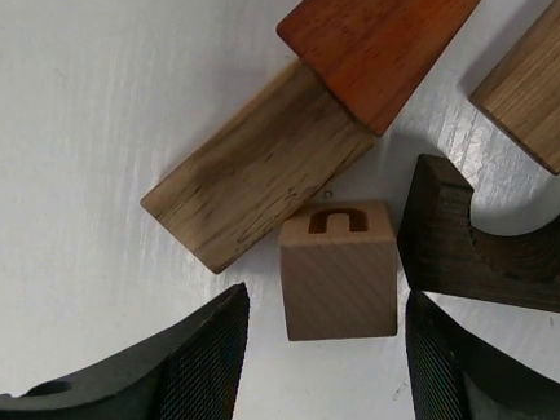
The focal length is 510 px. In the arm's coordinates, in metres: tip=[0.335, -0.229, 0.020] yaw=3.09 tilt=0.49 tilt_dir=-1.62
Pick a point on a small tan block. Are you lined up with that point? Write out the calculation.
Small tan block: at (339, 252)
Where the gripper would land: (324, 297)
Gap right in the image ≈ 0.004 m
Gap up in the image ≈ 0.022 m
Image right, in the arm's axes = (cos(yaw), sin(yaw)) = (cos(3.09), sin(3.09)) = (-0.999, 0.052)
Image up, in the arm's axes = (-sin(yaw), cos(yaw)) = (-0.052, -0.999)
Move = gap right * image right + gap up * image up = 0.004 * (-0.999, 0.052) + 0.022 * (-0.052, -0.999) = (-0.005, -0.022) m
Target = tip + move = (0.335, -0.229) + (-0.005, -0.022) = (0.330, -0.251) m
Distance to move = sqrt((-0.005)^2 + (-0.022)^2) = 0.023 m
Lined up (within 0.02 m)? 0.023 >= 0.02, so no
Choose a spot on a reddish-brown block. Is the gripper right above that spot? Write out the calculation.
Reddish-brown block: at (374, 27)
Where the gripper would land: (324, 297)
Gap right in the image ≈ 0.011 m
Gap up in the image ≈ 0.074 m
Image right, in the arm's axes = (cos(yaw), sin(yaw)) = (cos(3.09), sin(3.09)) = (-0.999, 0.052)
Image up, in the arm's axes = (-sin(yaw), cos(yaw)) = (-0.052, -0.999)
Move = gap right * image right + gap up * image up = 0.011 * (-0.999, 0.052) + 0.074 * (-0.052, -0.999) = (-0.015, -0.073) m
Target = tip + move = (0.335, -0.229) + (-0.015, -0.073) = (0.320, -0.302) m
Distance to move = sqrt((-0.015)^2 + (-0.073)^2) = 0.075 m
Lined up (within 0.02 m)? 0.075 >= 0.02, so no
